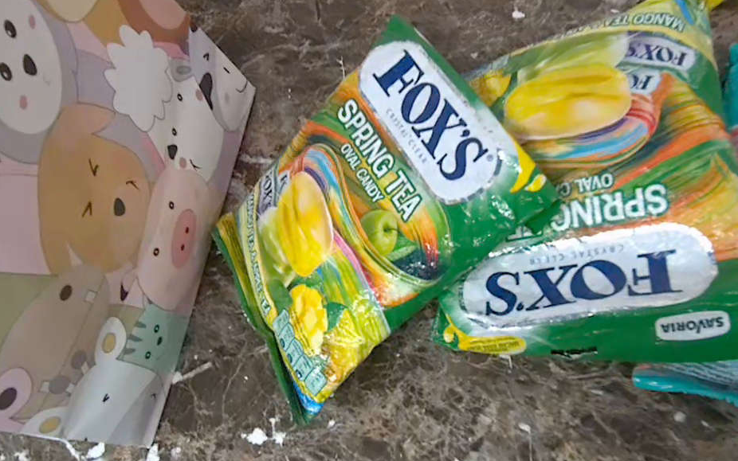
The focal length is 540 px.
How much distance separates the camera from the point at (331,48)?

Estimated at 13.7 in.

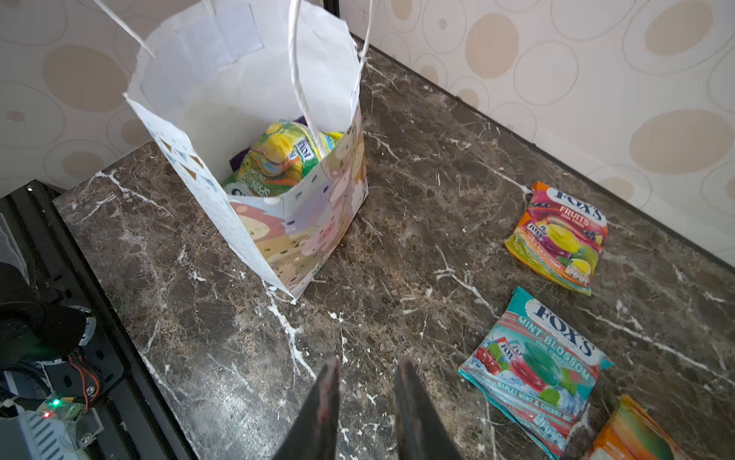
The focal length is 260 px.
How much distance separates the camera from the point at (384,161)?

Estimated at 19.7 in.

